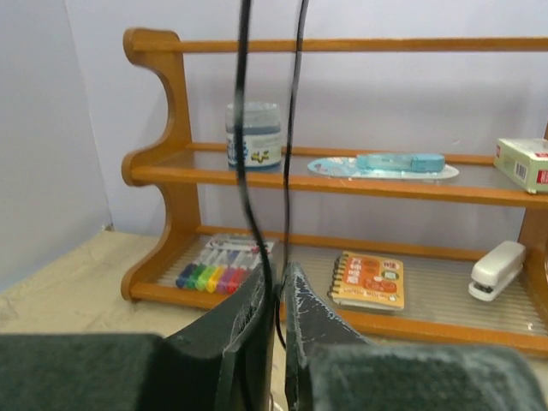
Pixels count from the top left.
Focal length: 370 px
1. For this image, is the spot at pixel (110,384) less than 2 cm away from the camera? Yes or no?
No.
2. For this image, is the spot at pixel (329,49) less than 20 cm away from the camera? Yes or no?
No.
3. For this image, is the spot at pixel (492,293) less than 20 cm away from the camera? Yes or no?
No.
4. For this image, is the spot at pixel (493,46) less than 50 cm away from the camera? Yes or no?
Yes.
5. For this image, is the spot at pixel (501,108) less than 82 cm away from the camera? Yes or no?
Yes.
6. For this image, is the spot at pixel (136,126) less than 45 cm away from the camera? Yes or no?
No.
